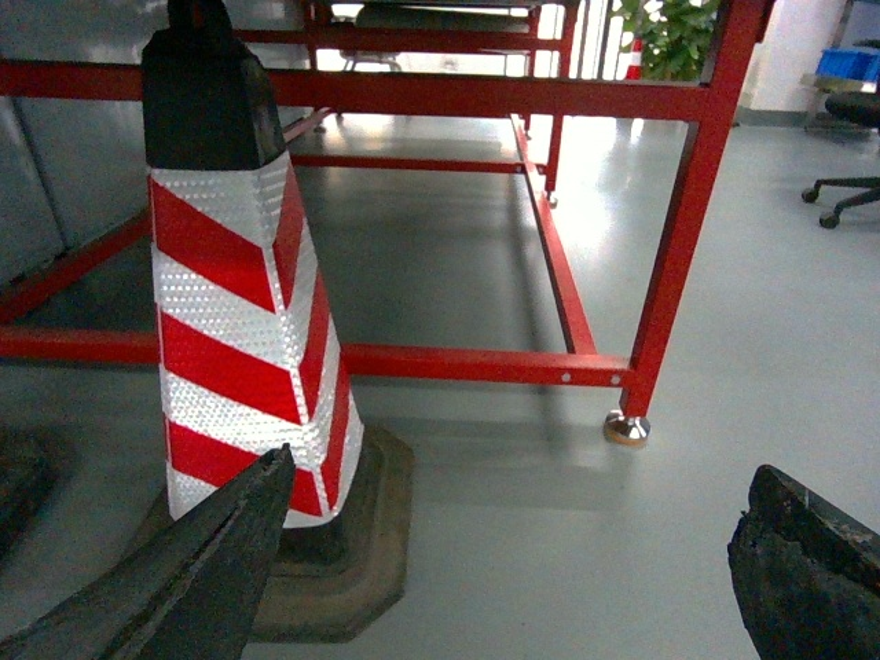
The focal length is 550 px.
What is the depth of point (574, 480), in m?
0.877
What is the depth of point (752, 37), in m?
0.622
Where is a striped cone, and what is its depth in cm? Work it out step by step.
Location: (252, 371)
Endpoints: (154, 271), (315, 260)
Size in the image = √((315 - 154)² + (271 - 260)²) = 161 px
Physical size ≈ 16.6 cm
Depth = focal length × physical size / size in the image = 550 × 16.6 / 161 = 56.7 cm
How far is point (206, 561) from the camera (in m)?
0.073
